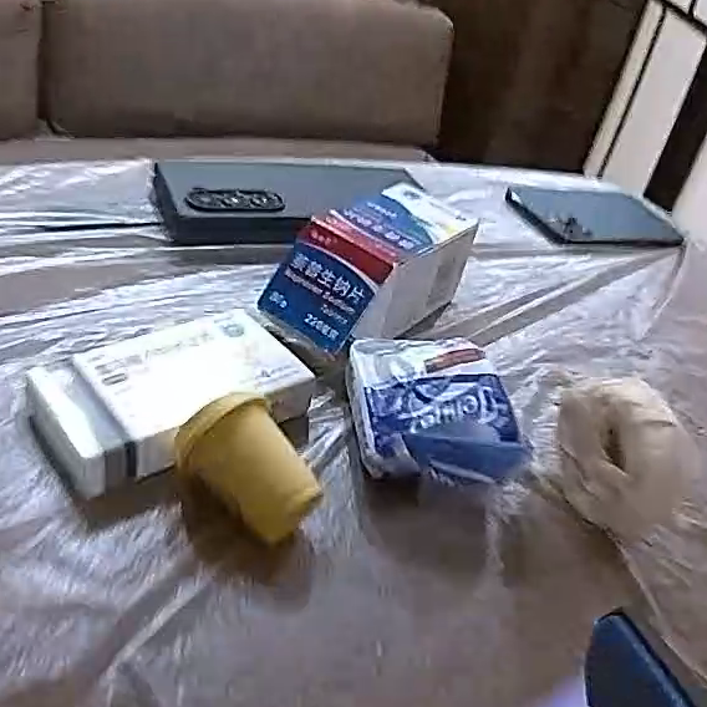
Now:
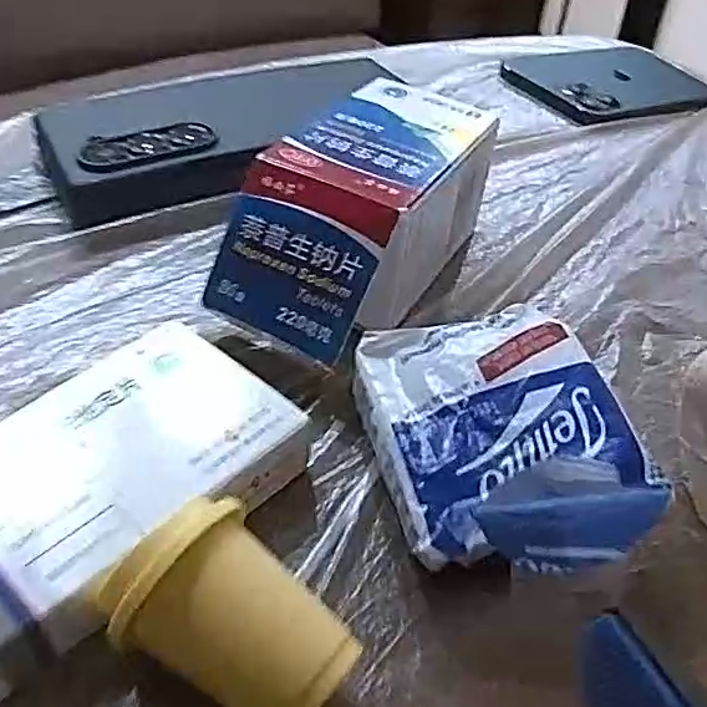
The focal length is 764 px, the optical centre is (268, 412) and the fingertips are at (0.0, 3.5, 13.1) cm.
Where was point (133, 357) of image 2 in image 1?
[209, 323]
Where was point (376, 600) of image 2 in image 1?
[336, 488]
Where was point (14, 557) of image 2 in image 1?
[124, 408]
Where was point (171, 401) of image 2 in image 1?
[231, 349]
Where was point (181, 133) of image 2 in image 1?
[259, 197]
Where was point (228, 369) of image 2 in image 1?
[269, 340]
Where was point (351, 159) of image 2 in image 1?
[370, 231]
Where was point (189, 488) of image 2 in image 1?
[235, 395]
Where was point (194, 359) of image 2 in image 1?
[249, 331]
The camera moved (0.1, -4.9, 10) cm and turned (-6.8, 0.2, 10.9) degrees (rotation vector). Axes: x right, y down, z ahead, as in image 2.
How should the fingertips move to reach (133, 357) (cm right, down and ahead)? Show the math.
Same point in image 1: (209, 323)
Lens distortion: small
Without the rotation = (209, 323) rotated by (6.8, -0.2, -10.9) degrees = (180, 243)
Shift in y = 243 - 357 = -114 px
Pixels from centre = 243 - 412 = -169 px
Depth = (focal length * move down - pixels from centre * move ahead) / shift = (764 * (-4.9) - (-169) * 10) / (-114) = (-3743.6 - (-1690)) / (-114) = -2053.6 / (-114) = 18.0 cm
Right of the camera = (x - centre x) * depth / focal length = (133 - 268) * 18.0 / 764 = -3.2 cm
Down from the camera = (y - centre y) * depth / focal length = (357 - 412) * 18.0 / 764 = -1.3 cm
Offset = (right, down, depth) - fingertips = (-3.2, -1.3, 18.0) - (0.0, 3.5, 13.1) = (-3.2, -4.8, 4.9) cm
Between the fingers? no
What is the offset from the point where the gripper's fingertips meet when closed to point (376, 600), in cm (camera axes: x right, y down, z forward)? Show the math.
Same point in image 1: (336, 488)
Lens distortion: small
Without the rotation = (336, 488) rotated by (6.8, -0.2, -10.9) degrees = (338, 384)
Shift in y = 384 - 600 = -216 px
Pixels from centre = 384 - 412 = -28 px
Depth = (focal length * move down - pixels from centre * move ahead) / shift = (764 * (-4.9) - (-28) * 10) / (-216) = (-3743.6 - (-280)) / (-216) = -3463.6 / (-216) = 16.0 cm
Right of the camera = (x - centre x) * depth / focal length = (376 - 268) * 16.0 / 764 = 2.3 cm
Down from the camera = (y - centre y) * depth / focal length = (600 - 412) * 16.0 / 764 = 3.9 cm
Offset = (right, down, depth) - fingertips = (2.3, 3.9, 16.0) - (0.0, 3.5, 13.1) = (2.3, 0.4, 2.9) cm
Between the fingers? no
